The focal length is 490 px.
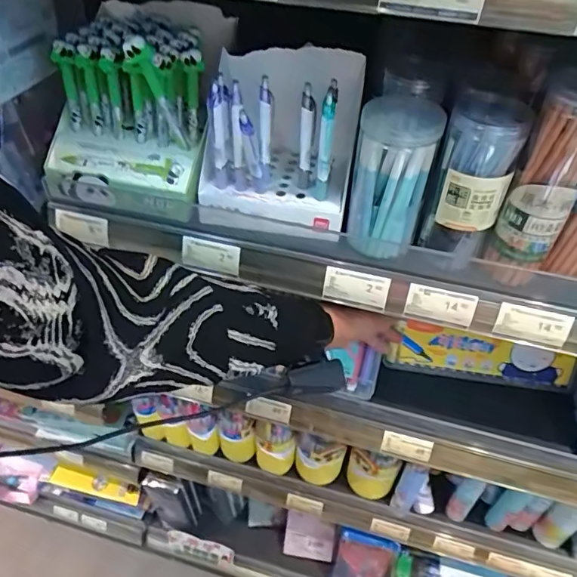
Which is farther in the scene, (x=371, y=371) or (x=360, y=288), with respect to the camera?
(x=371, y=371)

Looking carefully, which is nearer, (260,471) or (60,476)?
(260,471)

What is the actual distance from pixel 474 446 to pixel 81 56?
0.648 m

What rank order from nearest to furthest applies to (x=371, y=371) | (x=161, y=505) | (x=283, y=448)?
(x=371, y=371), (x=283, y=448), (x=161, y=505)

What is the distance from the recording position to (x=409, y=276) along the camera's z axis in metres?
0.481

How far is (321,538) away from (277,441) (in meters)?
0.354

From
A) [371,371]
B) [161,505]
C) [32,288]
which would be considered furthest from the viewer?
[161,505]

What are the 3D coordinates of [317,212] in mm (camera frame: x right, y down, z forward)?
(29, -77, 493)

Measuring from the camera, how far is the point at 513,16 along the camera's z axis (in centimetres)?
31.3

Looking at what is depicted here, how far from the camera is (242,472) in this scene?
0.880 meters

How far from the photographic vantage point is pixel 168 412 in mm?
845

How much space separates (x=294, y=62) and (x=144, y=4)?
21.2 centimetres

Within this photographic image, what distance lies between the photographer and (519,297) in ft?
1.532

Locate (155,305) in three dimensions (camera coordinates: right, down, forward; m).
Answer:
(-0.100, 0.013, 0.368)

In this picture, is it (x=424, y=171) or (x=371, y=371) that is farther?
(x=371, y=371)

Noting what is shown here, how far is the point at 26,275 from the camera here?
0.868 feet

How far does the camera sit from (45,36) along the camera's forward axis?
510 mm

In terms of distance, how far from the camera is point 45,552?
1.194 meters

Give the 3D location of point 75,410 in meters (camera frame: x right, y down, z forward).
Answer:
(-0.362, 0.208, 0.830)

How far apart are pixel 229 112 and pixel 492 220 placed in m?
0.266

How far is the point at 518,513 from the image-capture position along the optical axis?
0.788 metres

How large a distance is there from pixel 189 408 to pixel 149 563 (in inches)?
24.76

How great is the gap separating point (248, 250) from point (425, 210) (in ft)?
0.600
